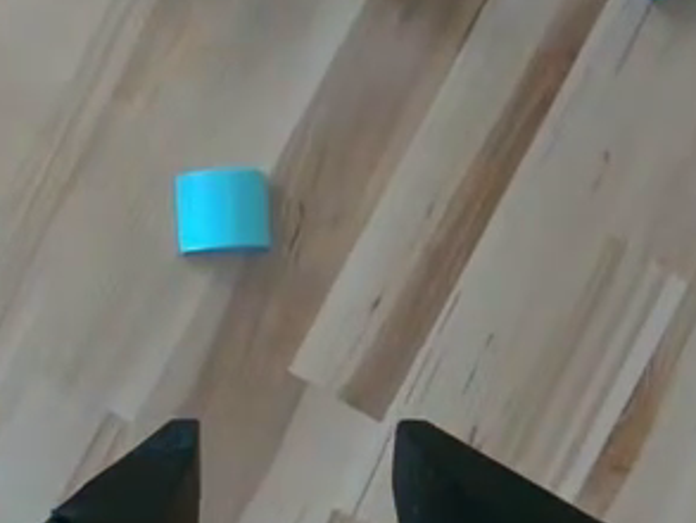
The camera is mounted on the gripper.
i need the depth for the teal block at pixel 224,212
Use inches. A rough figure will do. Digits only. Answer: 12
